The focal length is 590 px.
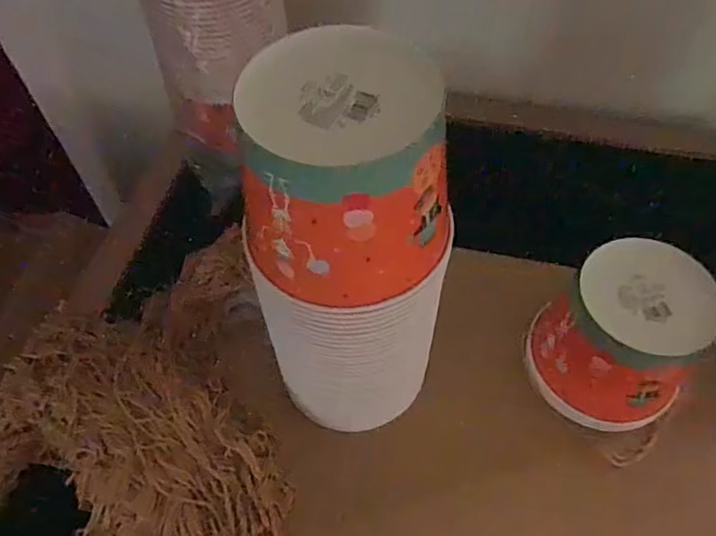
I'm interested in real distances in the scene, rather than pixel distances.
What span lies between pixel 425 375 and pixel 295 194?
0.371m

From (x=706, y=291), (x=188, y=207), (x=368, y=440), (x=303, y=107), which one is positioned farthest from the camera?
(x=188, y=207)

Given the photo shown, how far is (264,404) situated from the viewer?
65.2 cm

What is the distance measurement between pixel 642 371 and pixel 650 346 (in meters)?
0.028

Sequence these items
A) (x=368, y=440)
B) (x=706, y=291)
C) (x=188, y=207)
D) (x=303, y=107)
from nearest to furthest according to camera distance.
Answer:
1. (x=303, y=107)
2. (x=706, y=291)
3. (x=368, y=440)
4. (x=188, y=207)

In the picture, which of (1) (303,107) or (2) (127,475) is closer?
(1) (303,107)

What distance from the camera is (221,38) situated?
2.156 feet

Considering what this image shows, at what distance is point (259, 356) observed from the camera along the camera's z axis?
688mm

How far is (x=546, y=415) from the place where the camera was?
0.654 metres

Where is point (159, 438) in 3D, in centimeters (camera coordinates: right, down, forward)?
(-19.7, 16.9, 57.8)

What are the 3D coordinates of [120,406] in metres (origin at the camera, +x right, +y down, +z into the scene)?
(-0.240, 0.140, 0.588)

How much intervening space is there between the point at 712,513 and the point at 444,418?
0.896 feet

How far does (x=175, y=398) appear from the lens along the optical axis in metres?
0.599

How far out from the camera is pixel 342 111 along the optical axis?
0.363 metres

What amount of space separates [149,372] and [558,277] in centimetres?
46.2

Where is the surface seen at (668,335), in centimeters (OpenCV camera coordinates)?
(29.0, 6.3, 55.8)

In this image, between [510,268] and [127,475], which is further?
[510,268]

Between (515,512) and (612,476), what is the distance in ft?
0.353

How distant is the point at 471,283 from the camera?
0.695 metres

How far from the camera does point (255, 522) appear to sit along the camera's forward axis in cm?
57.2

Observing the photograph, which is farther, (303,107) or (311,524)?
(311,524)

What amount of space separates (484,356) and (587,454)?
146 mm

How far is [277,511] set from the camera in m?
0.579
